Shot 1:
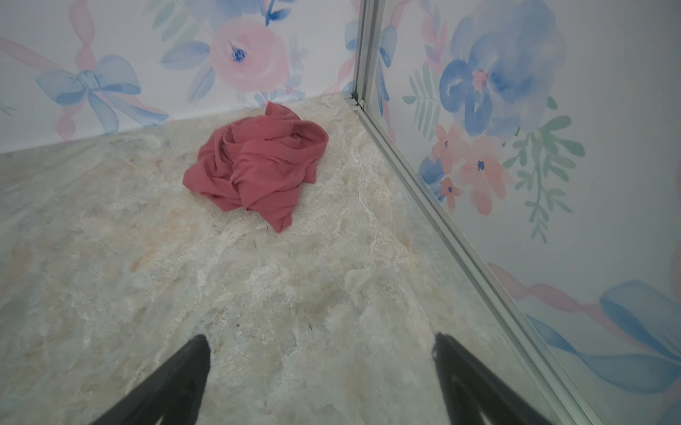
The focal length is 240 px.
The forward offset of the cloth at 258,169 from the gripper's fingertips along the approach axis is 23 cm.
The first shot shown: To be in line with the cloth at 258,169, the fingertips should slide 8 cm to the left.
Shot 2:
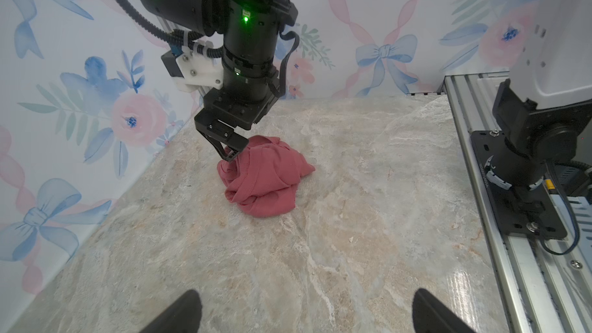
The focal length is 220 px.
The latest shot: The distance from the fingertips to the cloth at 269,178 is 29 cm.
